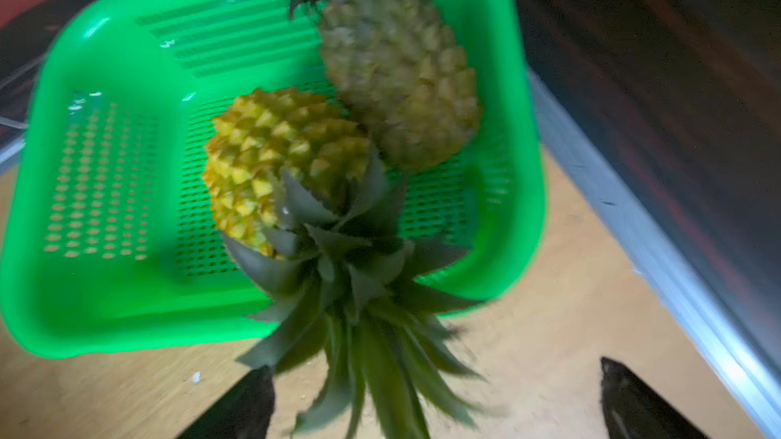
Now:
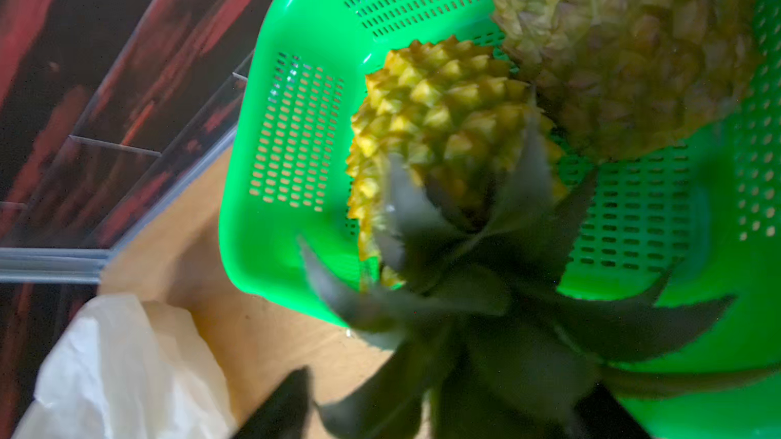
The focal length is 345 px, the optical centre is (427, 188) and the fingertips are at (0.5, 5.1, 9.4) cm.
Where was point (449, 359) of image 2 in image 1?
[339, 288]
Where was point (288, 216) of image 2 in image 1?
[101, 269]
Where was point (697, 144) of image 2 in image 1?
[463, 158]
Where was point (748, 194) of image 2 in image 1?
[488, 184]
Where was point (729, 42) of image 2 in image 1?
[466, 99]
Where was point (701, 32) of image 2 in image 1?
[451, 94]
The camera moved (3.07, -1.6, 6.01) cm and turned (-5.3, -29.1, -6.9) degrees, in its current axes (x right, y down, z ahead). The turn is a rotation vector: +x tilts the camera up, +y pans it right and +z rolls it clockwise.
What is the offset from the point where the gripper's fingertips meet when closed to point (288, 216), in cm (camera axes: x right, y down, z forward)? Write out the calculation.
In image 1: (101, 269)
Lens distortion: small
With the camera's turn undone = (101, 269) rotated by (5.3, 29.1, 6.9) degrees = (337, 199)
Parallax in x = 337 - 288 = 49 px
Pixels from centre = 337 - 427 = -90 px
Depth = (focal length * move right - pixels from centre * move ahead) / parallax = (345 * 3.07 - (-90) * 6.01) / 49 = (1059.15 - (-540.9)) / 49 = 1600.05 / 49 = 32.7 cm
Right of the camera ~ -13.3 cm
Down from the camera ~ 2.4 cm
Offset = (right, down, depth) - fingertips = (-13.3, 2.4, 32.7) - (0.5, 5.1, 9.4) = (-13.8, -2.7, 23.3) cm
If I closed now, would that point be between the fingertips? no
